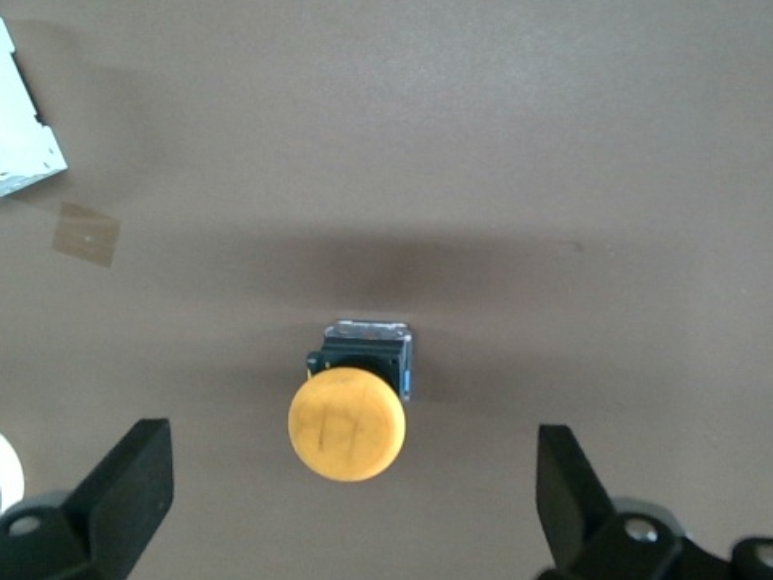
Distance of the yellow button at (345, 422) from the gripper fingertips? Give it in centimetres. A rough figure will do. around 4 cm
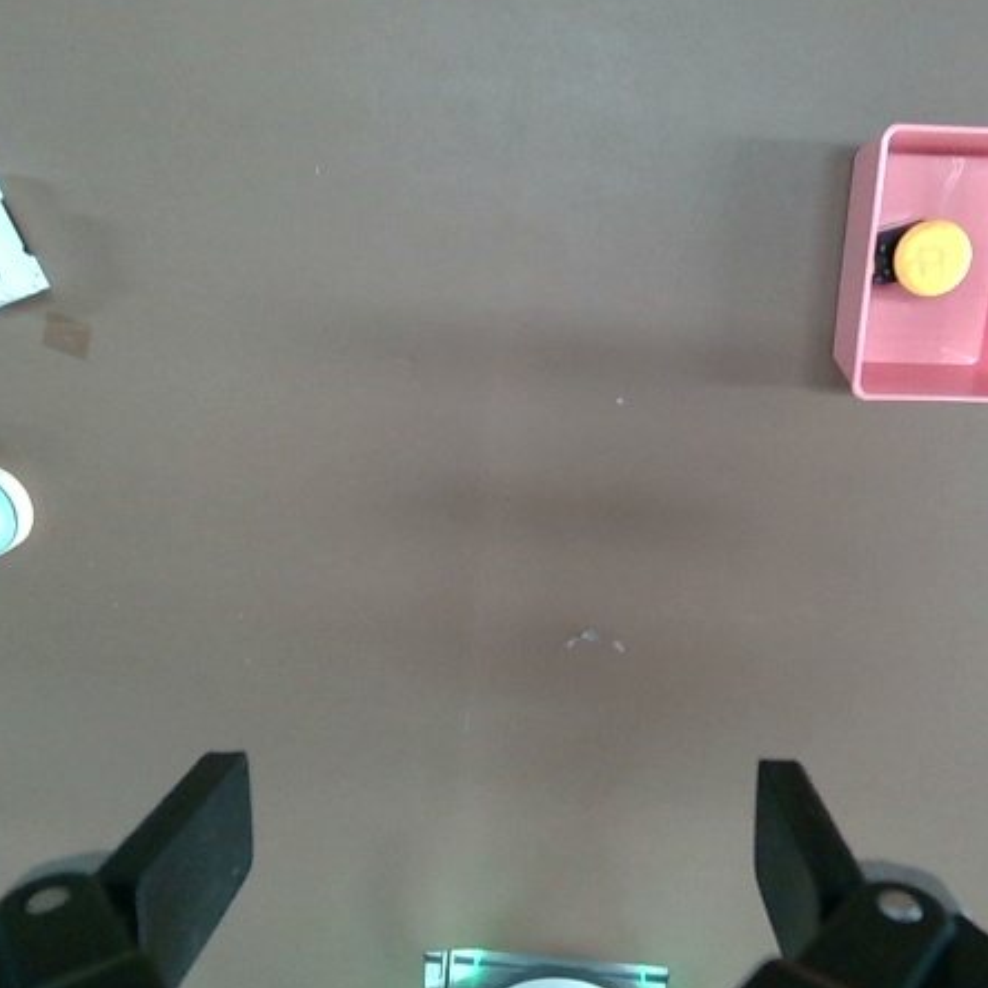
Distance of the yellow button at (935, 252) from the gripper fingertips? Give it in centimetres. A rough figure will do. around 38 cm
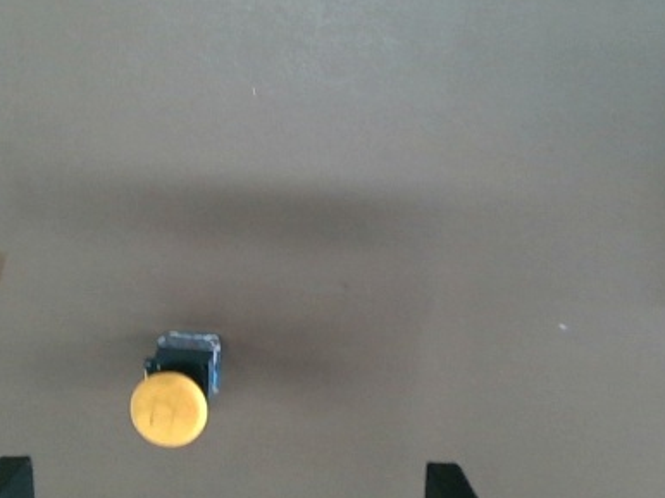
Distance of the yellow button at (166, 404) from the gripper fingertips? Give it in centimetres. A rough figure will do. around 18 cm
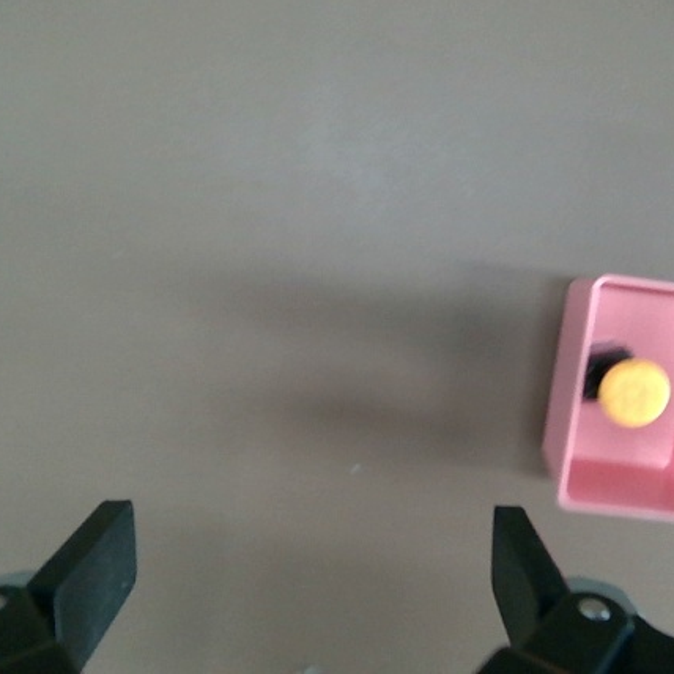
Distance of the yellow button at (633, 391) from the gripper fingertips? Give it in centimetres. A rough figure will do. around 25 cm
